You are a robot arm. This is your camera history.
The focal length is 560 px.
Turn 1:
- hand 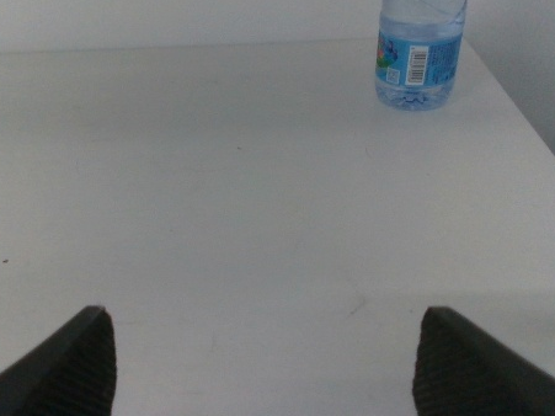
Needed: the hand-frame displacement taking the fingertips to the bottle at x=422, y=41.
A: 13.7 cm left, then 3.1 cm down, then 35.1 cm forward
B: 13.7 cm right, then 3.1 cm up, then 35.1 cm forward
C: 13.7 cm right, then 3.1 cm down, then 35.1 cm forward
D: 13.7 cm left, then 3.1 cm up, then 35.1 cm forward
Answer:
B
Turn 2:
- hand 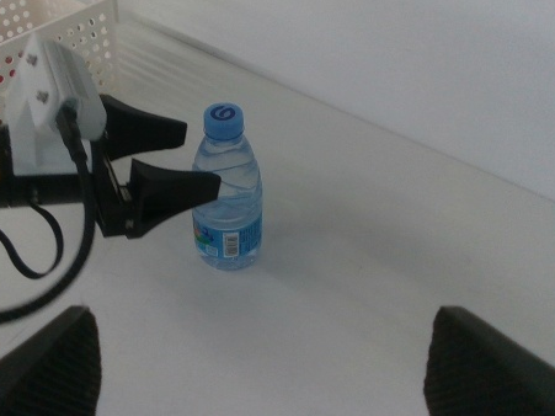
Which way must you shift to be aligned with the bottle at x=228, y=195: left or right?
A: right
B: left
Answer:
B
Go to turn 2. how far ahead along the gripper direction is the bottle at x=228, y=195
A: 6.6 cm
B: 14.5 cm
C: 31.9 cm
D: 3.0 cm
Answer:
C
